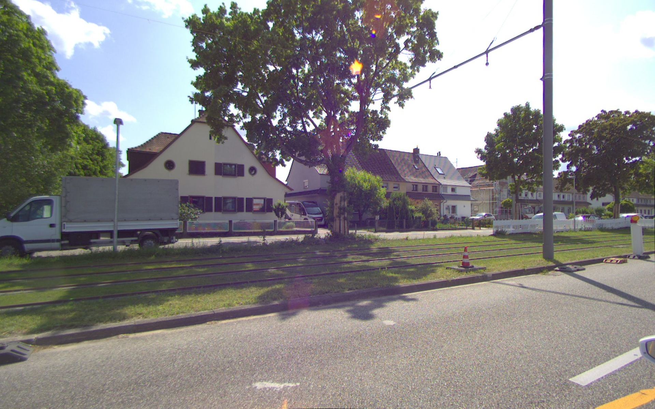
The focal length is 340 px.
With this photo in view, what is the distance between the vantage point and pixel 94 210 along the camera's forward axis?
12179mm

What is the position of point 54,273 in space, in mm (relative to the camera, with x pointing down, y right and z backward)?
(1540, -6623, -8073)

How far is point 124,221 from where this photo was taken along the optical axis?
12597mm

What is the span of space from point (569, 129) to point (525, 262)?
3618cm

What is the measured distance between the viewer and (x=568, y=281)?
24.3 ft

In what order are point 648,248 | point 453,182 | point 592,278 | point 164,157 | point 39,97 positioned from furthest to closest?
point 453,182 > point 164,157 > point 648,248 > point 39,97 > point 592,278

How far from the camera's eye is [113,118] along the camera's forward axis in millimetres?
11600

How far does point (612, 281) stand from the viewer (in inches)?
289

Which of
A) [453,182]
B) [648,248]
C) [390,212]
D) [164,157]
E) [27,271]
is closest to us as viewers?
[27,271]

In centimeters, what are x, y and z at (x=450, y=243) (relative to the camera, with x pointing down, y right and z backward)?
(165, 557, -1558)

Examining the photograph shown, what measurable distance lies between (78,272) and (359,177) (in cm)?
2833

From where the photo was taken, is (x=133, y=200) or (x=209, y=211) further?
(x=209, y=211)

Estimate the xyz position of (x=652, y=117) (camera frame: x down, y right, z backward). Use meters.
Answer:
(-8.68, 32.37, -33.71)

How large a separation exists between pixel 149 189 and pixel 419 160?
140ft

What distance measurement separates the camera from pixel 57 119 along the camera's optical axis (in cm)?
1178

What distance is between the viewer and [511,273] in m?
8.67

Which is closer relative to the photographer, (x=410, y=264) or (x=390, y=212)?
(x=410, y=264)

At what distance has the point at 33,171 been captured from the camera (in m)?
17.3

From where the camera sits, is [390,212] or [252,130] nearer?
[252,130]

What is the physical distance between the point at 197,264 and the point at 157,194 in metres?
5.12

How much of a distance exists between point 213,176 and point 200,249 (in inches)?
657

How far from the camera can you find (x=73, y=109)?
12358mm

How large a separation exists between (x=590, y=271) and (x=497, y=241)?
8511 mm
